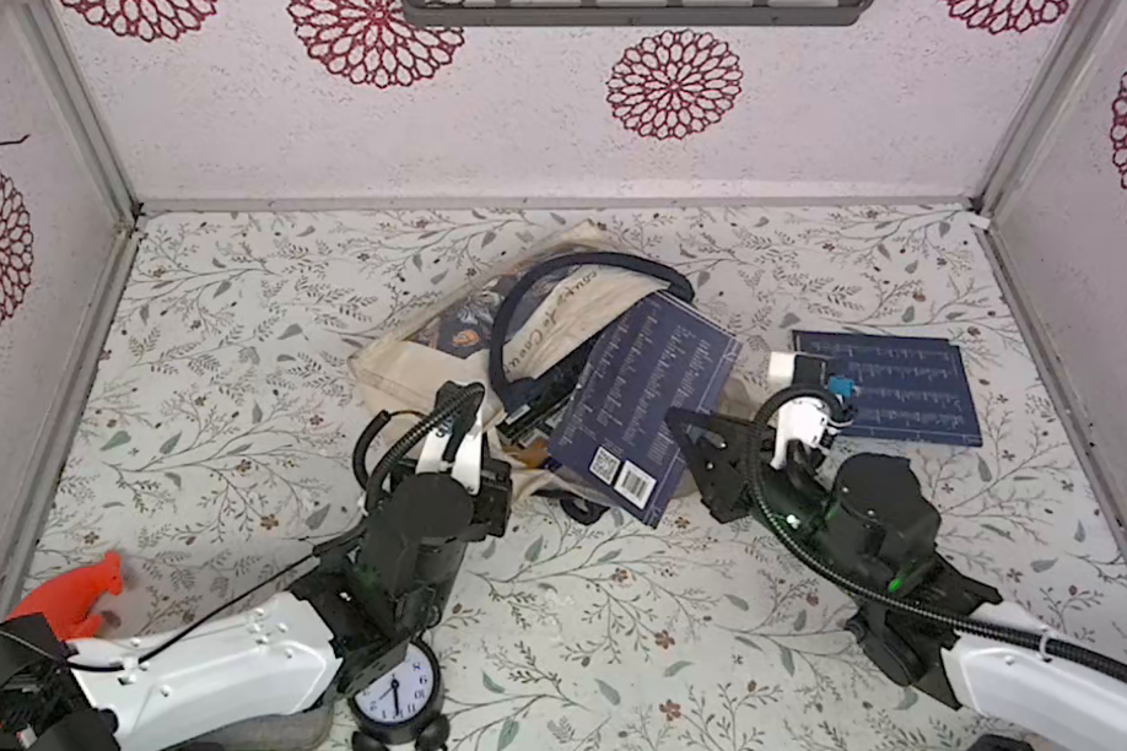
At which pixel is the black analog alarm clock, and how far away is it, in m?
(395, 719), 0.801 m
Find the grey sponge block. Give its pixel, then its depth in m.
(282, 735), 0.783 m
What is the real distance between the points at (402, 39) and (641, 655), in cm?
72.9
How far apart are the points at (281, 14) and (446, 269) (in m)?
0.36
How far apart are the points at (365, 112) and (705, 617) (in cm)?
72.0
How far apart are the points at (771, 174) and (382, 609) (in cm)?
83.6
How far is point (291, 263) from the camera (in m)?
1.17
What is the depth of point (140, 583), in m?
0.91
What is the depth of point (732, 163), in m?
1.23
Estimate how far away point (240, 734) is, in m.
0.79
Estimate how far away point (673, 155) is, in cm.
124.1
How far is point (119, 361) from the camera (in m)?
1.09
